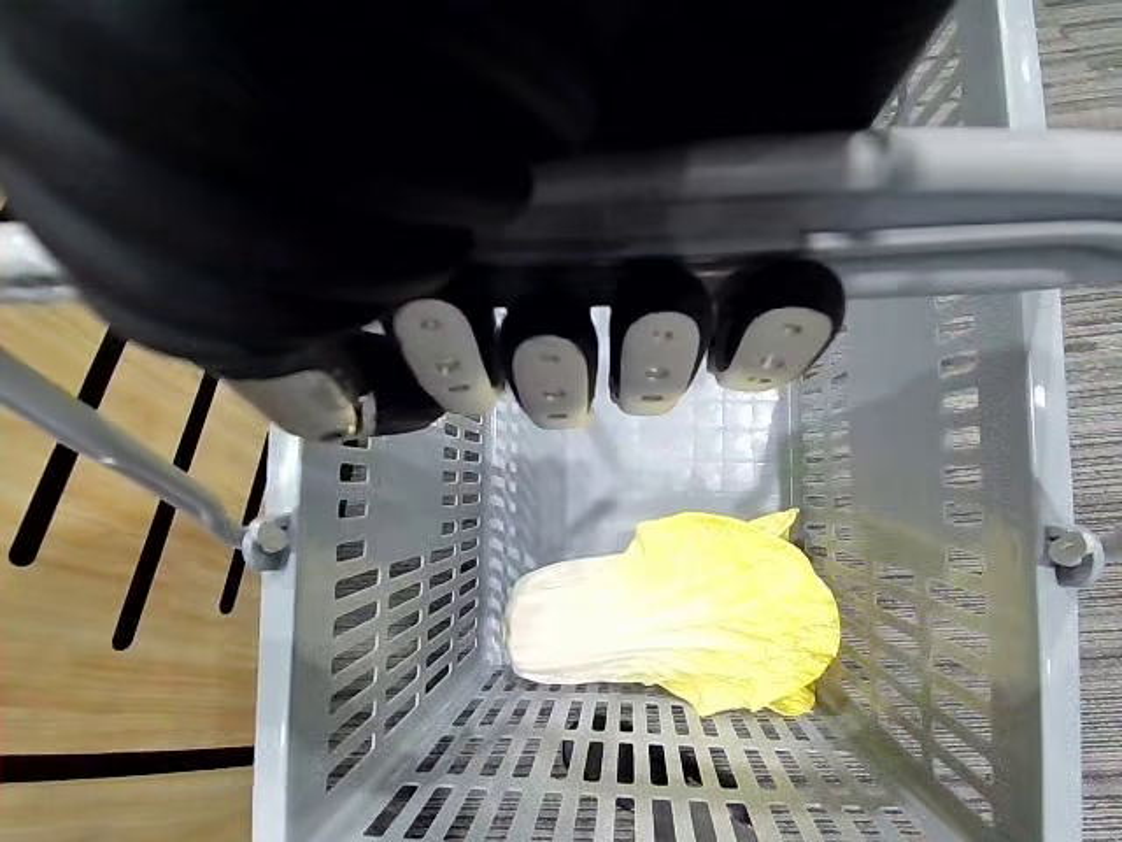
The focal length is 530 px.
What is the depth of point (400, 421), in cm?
10.1
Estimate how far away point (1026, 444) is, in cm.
15.6
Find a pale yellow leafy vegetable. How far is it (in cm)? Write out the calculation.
Location: (710, 609)
Edge pixels: (509, 613), (837, 613)
Size in the image = 837 - 509 = 328 px
True size ~ 19.3 cm
Distance = focal length * true size / size in the image = 530 * 19.3 / 328 = 31.2 cm
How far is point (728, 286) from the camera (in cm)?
8.3
